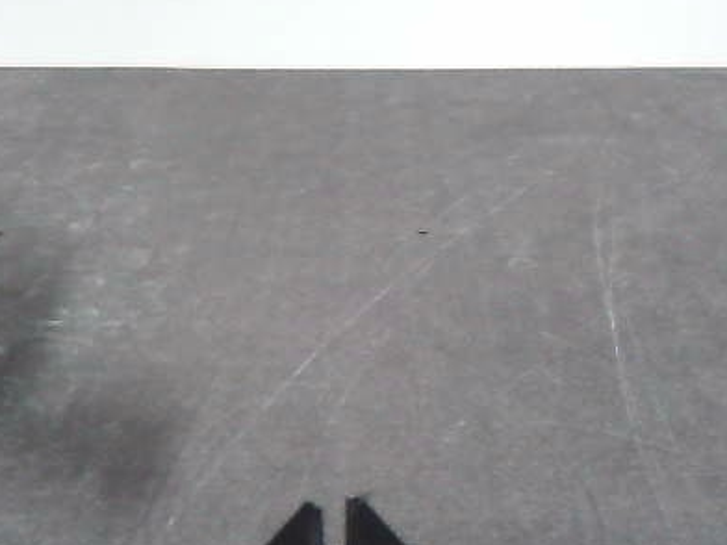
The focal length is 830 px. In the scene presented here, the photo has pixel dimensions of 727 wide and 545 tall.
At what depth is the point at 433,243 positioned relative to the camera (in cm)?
44.5

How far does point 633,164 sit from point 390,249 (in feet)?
0.66

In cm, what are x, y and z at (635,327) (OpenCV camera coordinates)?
(12.3, 2.5, 38.4)

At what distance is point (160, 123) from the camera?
0.58 metres

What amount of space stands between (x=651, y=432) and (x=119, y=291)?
9.52 inches

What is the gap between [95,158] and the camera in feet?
1.72

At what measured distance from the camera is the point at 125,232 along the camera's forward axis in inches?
17.41

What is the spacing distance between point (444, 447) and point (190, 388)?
0.10 m

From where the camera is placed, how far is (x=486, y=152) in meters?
0.56

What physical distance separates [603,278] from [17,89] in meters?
0.46

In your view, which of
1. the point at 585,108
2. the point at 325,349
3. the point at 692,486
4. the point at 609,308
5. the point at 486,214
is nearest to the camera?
the point at 692,486

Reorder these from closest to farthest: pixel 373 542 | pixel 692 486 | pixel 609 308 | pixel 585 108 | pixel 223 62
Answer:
pixel 373 542 < pixel 692 486 < pixel 609 308 < pixel 585 108 < pixel 223 62

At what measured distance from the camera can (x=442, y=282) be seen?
1.347 feet

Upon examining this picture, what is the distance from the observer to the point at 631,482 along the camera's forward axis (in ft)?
0.98

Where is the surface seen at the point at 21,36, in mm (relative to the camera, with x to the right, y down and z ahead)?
(-272, -188, 672)

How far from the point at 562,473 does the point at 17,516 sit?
0.619 feet

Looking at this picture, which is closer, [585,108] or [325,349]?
[325,349]

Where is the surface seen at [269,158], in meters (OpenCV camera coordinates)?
(-0.060, -0.073, 0.537)

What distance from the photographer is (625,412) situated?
0.33 metres

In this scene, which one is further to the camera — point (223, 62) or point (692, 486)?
point (223, 62)

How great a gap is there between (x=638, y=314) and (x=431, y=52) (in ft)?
1.22

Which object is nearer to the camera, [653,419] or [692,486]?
[692,486]

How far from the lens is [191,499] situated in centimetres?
28.0
